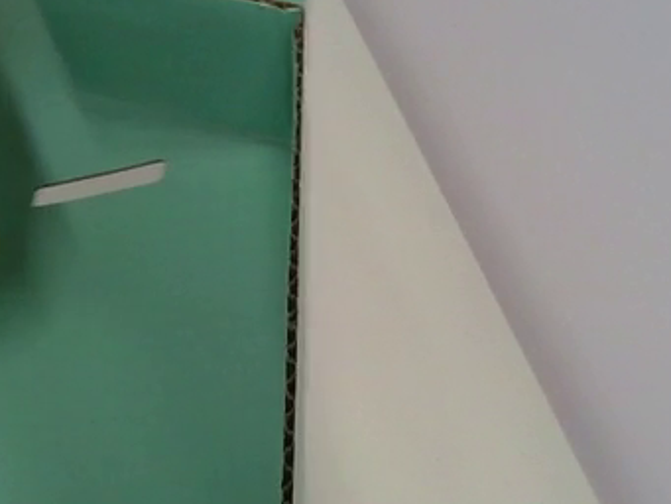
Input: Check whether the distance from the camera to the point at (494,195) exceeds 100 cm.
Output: No.
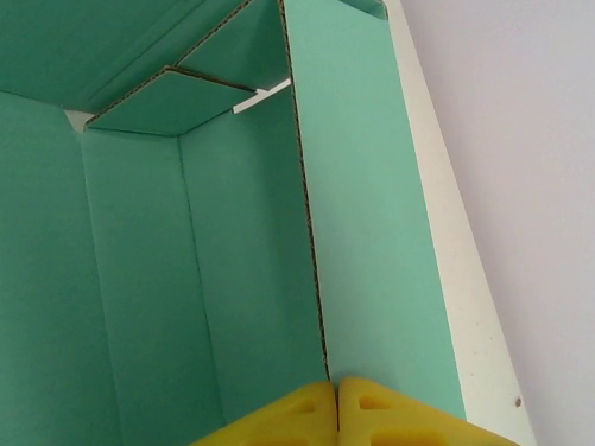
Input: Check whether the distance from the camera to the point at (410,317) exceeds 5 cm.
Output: Yes.
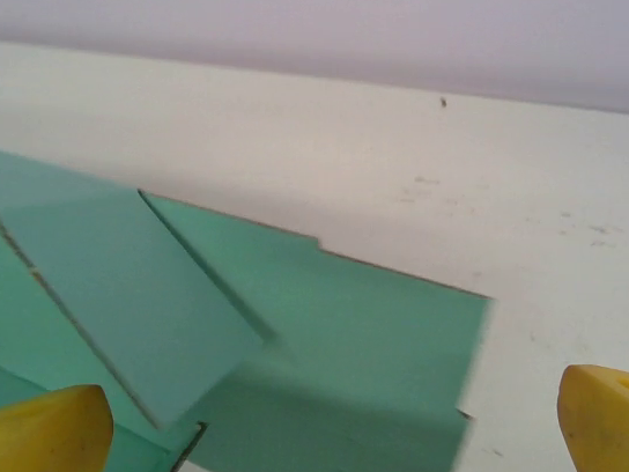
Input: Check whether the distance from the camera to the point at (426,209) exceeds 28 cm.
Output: Yes.
